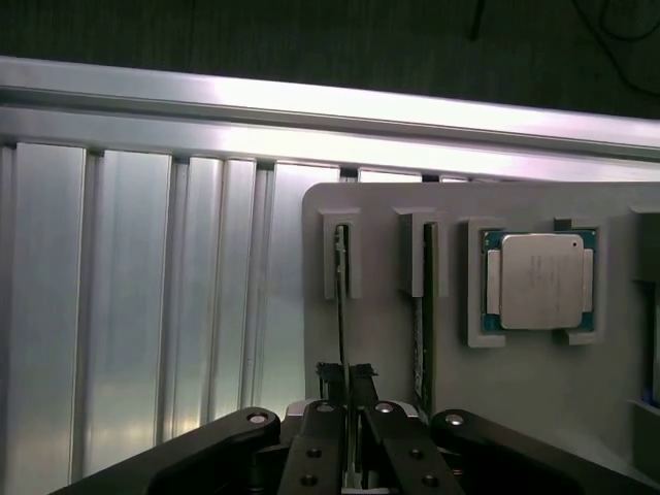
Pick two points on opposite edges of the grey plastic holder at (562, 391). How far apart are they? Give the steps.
Real size ≈ 16.9 cm
Edge pixels: (305, 327), (653, 327)
Apparent size = 653 - 305 = 348 px
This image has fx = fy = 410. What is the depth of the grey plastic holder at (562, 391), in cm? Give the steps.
Depth = focal length * real size / apparent size = 410 * 16.9 / 348 = 19.9 cm
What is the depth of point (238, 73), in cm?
100.3
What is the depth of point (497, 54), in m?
1.046
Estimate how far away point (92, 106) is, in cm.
18.8
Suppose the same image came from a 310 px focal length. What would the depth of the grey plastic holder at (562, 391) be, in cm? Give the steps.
Depth = focal length * real size / apparent size = 310 * 16.9 / 348 = 15.1 cm
